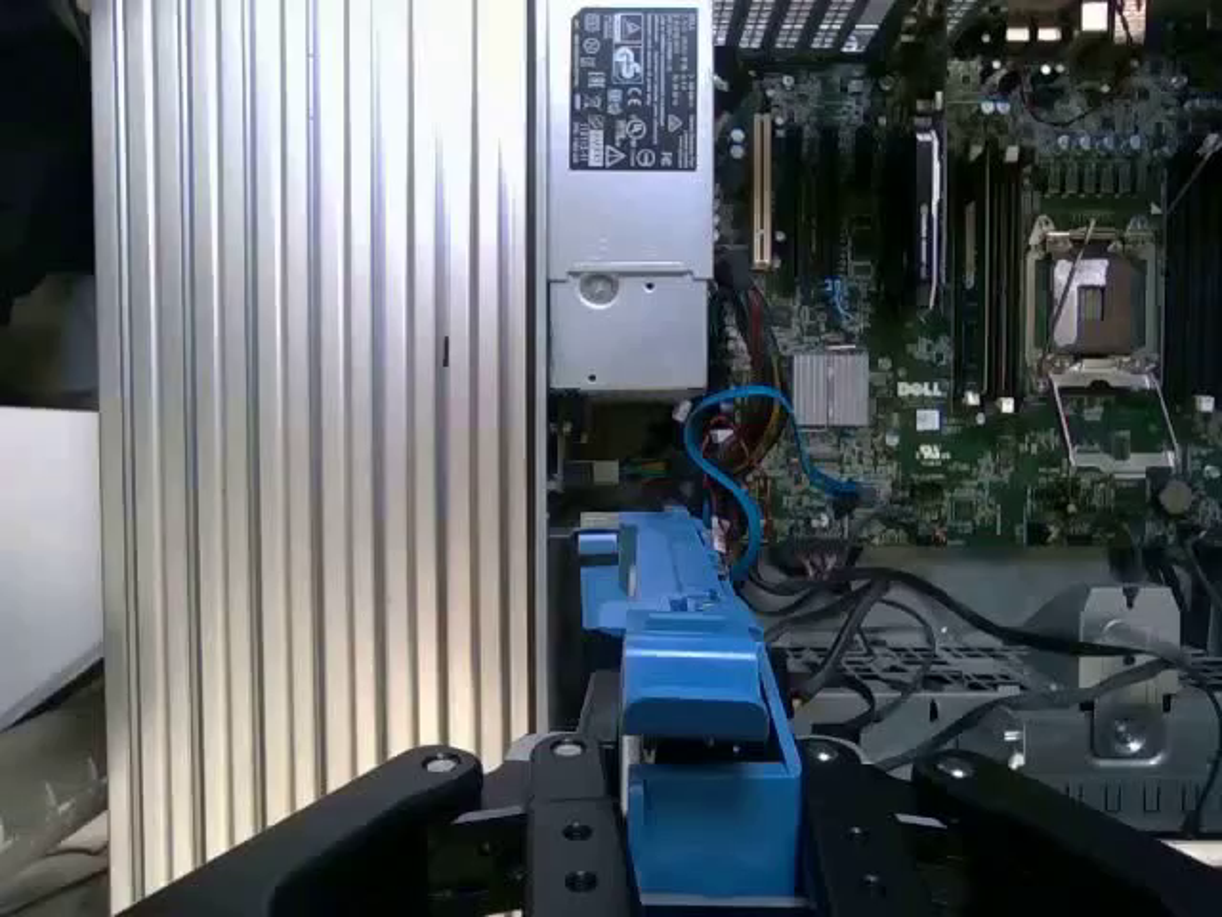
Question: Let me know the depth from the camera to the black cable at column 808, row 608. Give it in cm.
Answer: 45 cm

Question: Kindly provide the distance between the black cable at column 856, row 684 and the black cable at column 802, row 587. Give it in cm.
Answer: 7 cm

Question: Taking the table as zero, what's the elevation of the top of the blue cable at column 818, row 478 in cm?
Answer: 12 cm

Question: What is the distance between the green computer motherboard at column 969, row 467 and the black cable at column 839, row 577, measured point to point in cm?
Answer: 10 cm

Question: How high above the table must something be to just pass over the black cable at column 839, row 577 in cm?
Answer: 10 cm

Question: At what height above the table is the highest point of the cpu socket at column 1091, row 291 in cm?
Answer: 3 cm

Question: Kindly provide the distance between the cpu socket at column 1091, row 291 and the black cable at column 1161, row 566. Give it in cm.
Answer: 17 cm

